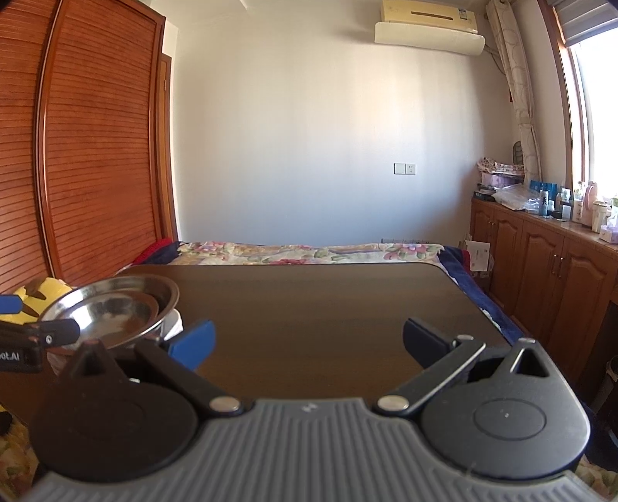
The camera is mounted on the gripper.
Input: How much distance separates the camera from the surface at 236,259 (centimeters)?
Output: 138.1 cm
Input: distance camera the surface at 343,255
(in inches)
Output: 55.4 in
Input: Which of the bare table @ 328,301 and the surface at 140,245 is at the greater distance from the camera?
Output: The surface at 140,245
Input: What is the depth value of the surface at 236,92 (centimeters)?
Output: 195.0 cm
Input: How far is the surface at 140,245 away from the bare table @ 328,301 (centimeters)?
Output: 114.7 cm
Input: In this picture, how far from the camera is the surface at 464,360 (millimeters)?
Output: 71 mm
